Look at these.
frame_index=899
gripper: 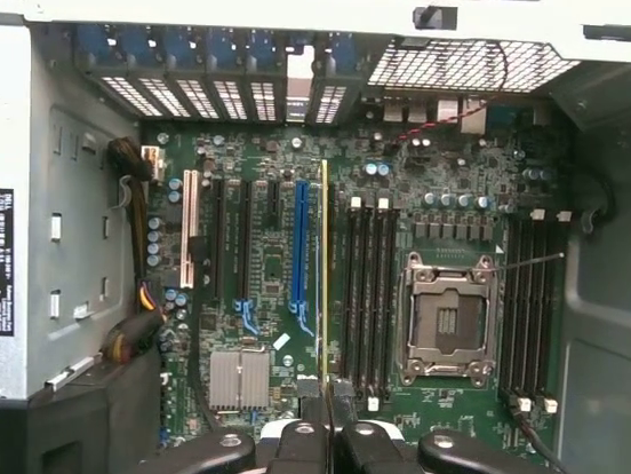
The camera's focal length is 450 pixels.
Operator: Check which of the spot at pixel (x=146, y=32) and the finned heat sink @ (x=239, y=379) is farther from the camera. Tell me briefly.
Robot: The finned heat sink @ (x=239, y=379) is further away.
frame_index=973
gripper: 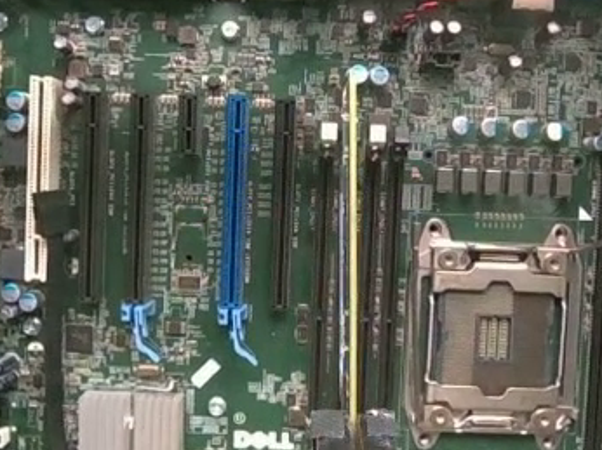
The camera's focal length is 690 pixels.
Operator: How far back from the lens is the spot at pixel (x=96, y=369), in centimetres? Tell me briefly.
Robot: Approximately 30.4 centimetres.
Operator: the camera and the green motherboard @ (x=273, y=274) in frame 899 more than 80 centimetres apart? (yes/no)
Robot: no
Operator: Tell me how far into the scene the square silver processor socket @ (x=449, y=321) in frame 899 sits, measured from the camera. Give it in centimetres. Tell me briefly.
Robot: Roughly 34.8 centimetres from the viewpoint.
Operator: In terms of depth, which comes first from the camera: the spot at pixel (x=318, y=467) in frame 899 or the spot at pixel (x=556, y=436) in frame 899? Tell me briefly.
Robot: The spot at pixel (x=318, y=467) in frame 899.
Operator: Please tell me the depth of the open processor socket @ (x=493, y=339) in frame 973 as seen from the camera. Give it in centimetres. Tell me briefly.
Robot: It's about 30.1 centimetres away.
